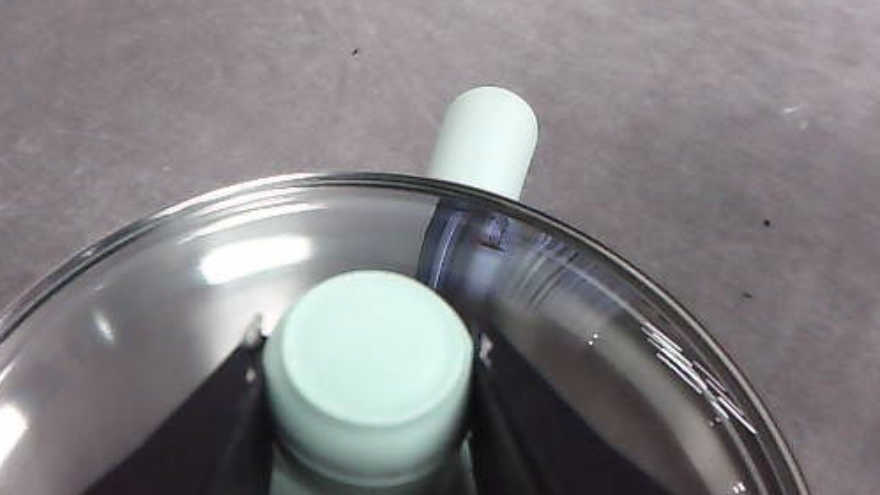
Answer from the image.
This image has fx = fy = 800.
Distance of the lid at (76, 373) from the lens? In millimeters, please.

~159 mm

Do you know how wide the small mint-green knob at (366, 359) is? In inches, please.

~1.0 in

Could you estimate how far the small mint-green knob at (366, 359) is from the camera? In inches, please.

~4.1 in

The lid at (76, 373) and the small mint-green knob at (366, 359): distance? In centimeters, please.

~8.2 cm

